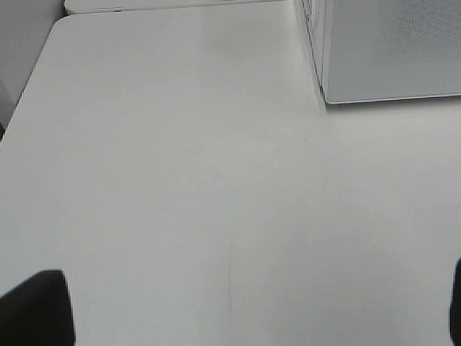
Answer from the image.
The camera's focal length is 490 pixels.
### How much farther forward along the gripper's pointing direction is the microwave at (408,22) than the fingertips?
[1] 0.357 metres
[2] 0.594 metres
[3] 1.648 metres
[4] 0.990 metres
1

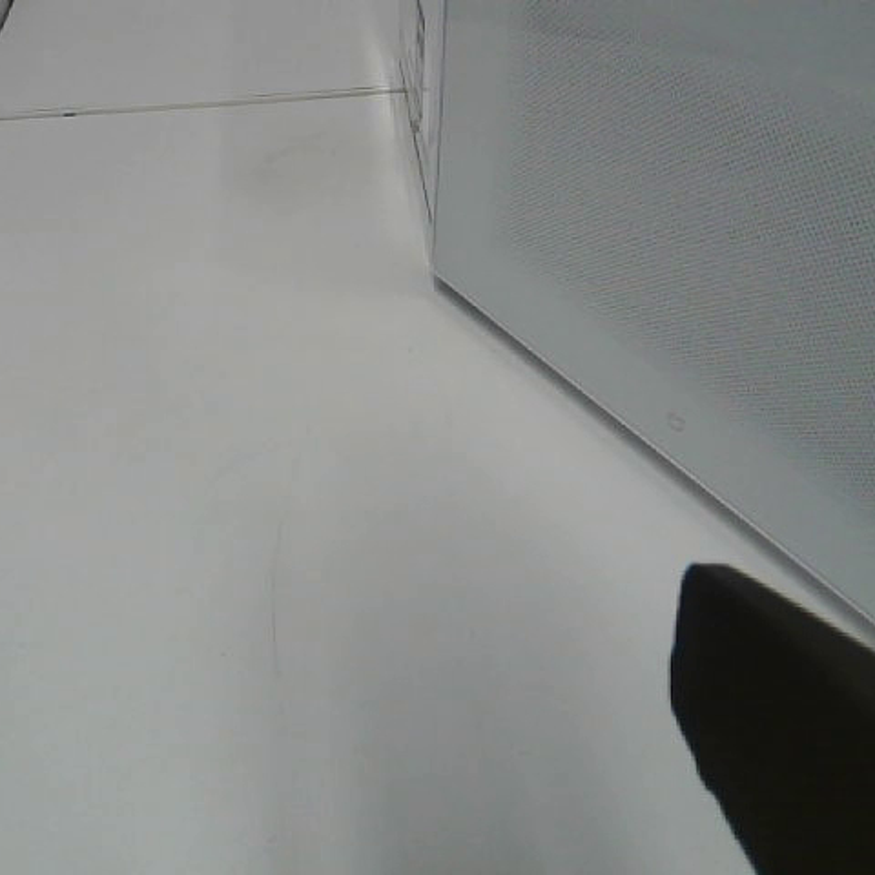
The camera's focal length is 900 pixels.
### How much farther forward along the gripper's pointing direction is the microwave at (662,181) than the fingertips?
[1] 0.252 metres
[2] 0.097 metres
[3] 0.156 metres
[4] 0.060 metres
1

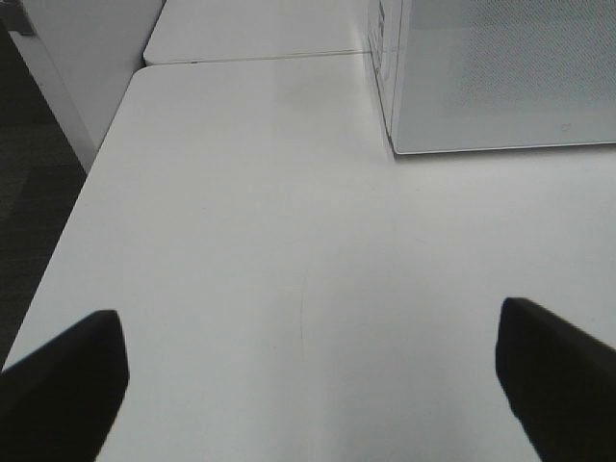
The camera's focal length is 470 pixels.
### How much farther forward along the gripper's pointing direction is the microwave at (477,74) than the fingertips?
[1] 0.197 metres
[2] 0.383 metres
2

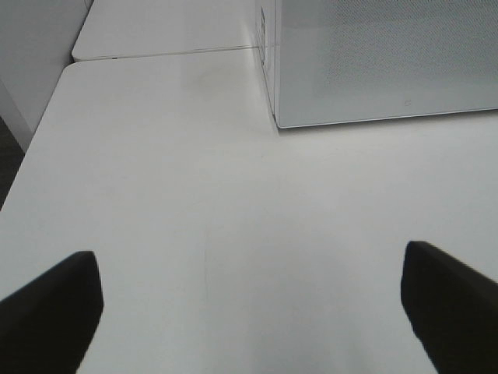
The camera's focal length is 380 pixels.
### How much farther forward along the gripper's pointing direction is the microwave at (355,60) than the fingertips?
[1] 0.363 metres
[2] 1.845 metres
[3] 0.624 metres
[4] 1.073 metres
1

